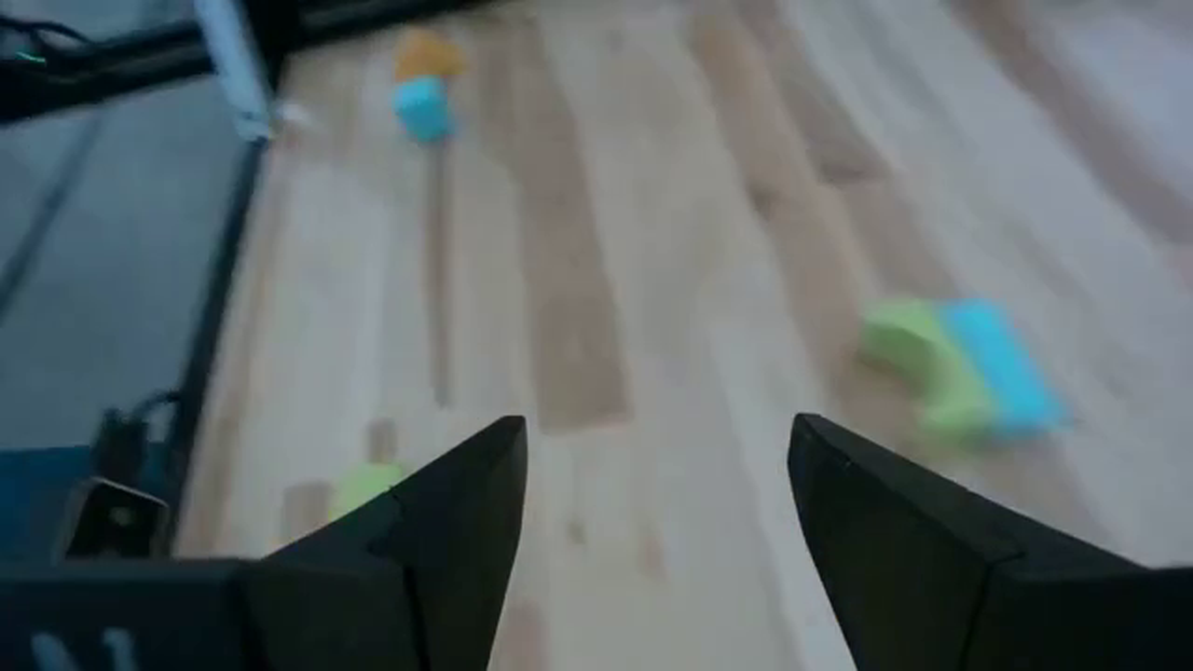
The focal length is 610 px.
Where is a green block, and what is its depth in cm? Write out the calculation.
Position in the image: (908, 343)
Endpoints: (882, 305), (969, 437)
Size in pixels = sqrt((969 - 882)^2 + (437 - 305)^2) = 158 px
Physical size ≈ 6.4 cm
Depth = focal length * physical size / size in pixels = 610 * 6.4 / 158 = 24.7 cm
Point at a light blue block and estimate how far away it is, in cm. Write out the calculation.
Position in the image: (420, 95)
Endpoints: (400, 116), (448, 103)
Size in pixels = sqrt((448 - 400)^2 + (116 - 103)^2) = 50 px
Physical size ≈ 3.4 cm
Depth = focal length * physical size / size in pixels = 610 * 3.4 / 50 = 41.5 cm
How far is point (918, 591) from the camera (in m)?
0.070
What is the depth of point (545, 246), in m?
0.355
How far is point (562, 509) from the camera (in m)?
0.271
